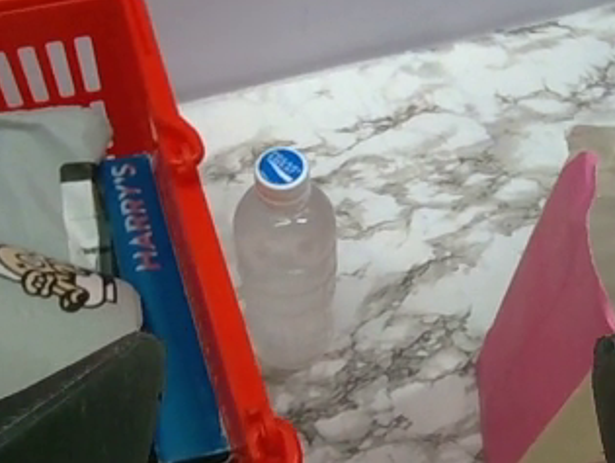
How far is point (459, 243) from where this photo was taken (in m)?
0.644

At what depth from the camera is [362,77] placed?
753mm

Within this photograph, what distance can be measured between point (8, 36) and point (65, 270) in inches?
6.43

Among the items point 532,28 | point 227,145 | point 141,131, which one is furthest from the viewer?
point 532,28

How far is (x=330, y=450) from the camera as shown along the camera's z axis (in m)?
0.548

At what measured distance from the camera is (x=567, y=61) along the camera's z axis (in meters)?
0.765

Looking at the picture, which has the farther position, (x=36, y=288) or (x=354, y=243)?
(x=354, y=243)

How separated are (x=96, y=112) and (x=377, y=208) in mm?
278

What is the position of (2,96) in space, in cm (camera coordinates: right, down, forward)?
(-18.3, -8.2, 49.2)

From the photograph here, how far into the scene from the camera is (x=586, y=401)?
35.5cm

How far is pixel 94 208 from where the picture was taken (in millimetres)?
438

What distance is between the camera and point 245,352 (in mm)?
337

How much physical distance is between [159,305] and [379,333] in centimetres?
24.0

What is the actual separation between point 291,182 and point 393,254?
237 millimetres

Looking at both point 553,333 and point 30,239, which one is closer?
point 553,333

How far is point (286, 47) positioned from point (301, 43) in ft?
0.050

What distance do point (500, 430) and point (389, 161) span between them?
0.942ft

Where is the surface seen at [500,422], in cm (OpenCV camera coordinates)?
(12.7, 12.6, 49.0)

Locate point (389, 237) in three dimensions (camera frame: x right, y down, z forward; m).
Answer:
(0.071, 0.005, 0.649)

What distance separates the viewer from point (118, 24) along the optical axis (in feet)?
1.499

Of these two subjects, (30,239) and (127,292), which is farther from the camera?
(30,239)

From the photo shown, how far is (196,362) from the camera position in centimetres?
38.8

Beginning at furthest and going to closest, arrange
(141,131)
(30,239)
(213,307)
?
(141,131), (30,239), (213,307)
